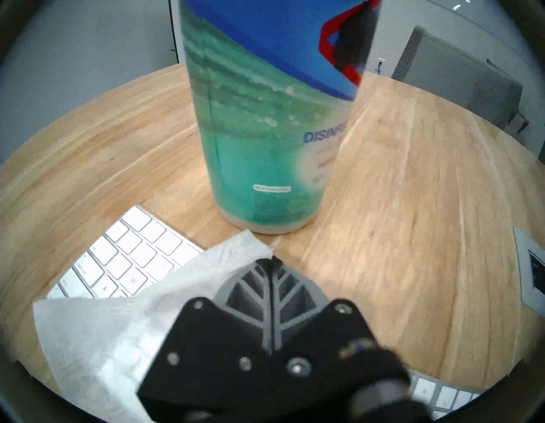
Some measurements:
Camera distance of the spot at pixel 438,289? Somewhere near 6.0 inches.
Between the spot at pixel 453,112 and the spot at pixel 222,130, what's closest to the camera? The spot at pixel 222,130, it seems.
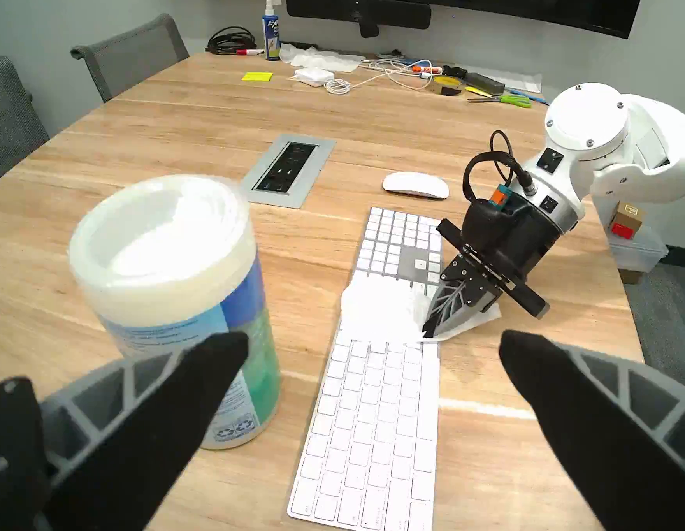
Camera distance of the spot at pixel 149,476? Somewhere near 3.0 inches.
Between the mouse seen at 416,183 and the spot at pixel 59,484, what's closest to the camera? The spot at pixel 59,484, it seems.
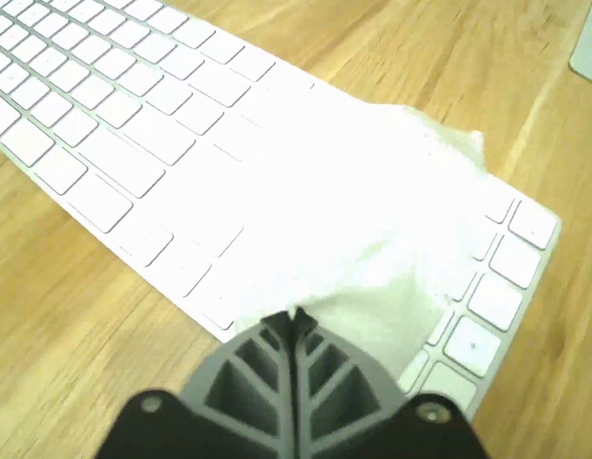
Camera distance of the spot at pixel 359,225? Somewhere near 5.4 inches.
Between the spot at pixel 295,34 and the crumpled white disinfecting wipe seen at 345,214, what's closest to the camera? The crumpled white disinfecting wipe seen at 345,214, it seems.
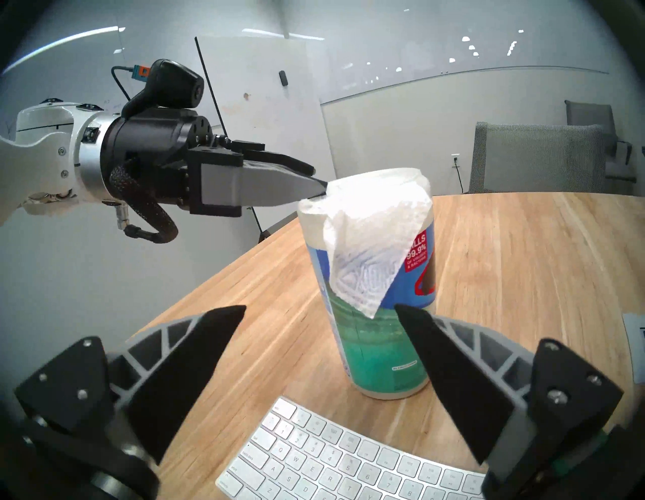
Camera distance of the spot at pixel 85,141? Somewhere near 5.9 inches.
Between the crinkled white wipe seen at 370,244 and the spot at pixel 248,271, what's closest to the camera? The crinkled white wipe seen at 370,244, it seems.
